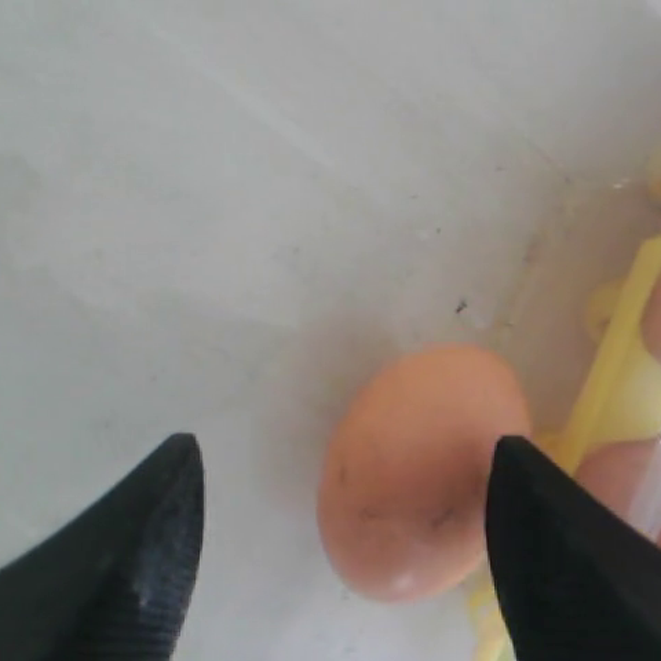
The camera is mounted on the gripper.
Is my end effector aligned on the yellow tray @ [631, 372] inside 4 centimeters?
No
What's the along-axis gap between the gripper tips and the yellow tray @ [631, 372]?
3.6 centimeters forward.
